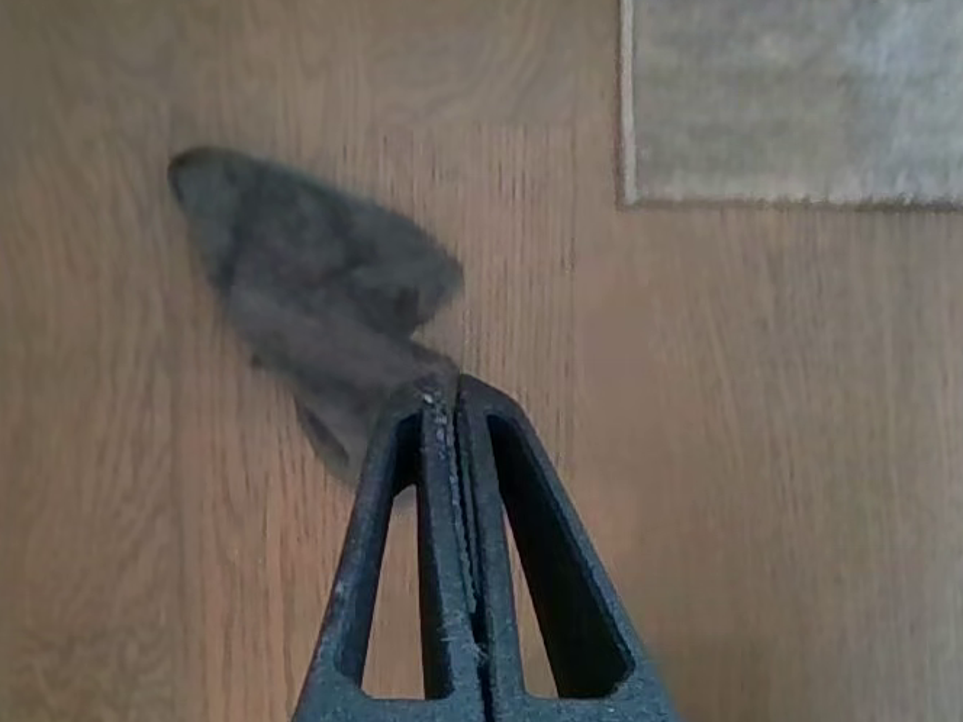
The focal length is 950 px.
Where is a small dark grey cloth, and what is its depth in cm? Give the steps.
Location: (331, 273)
Edges: (239, 333), (408, 219)
Span in pixels = √((408 - 239)² + (333 - 219)²) = 204 px
Actual span ≈ 12.9 cm
Distance from the camera = focal length · actual span / span in pixels = 950 · 12.9 / 204 = 60.1 cm
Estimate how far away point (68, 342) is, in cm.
59.2
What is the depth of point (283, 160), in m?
0.59
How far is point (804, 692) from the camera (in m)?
0.60
